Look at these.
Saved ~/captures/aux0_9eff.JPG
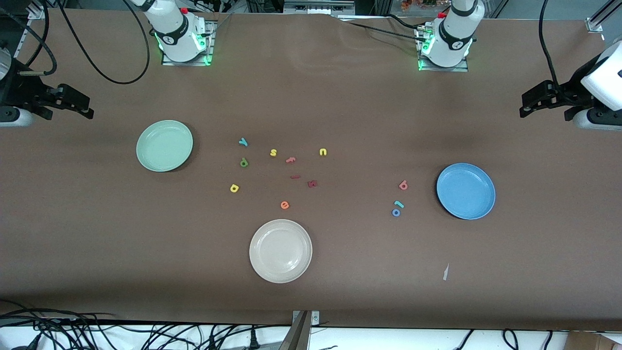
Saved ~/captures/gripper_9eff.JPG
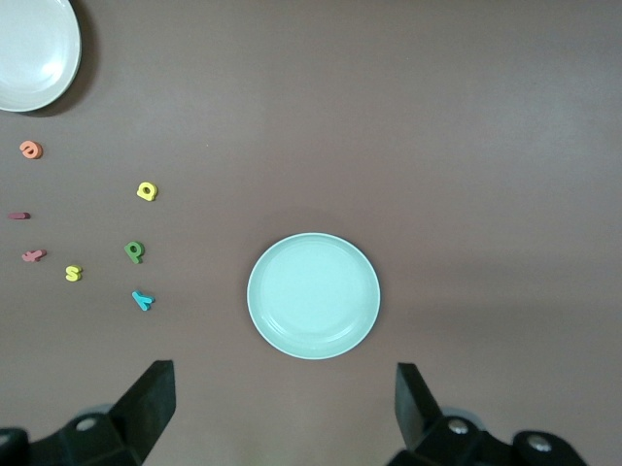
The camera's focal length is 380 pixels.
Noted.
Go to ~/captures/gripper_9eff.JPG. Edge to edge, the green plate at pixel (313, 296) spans 7.9 in.
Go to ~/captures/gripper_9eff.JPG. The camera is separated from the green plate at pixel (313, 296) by 23.0 in.
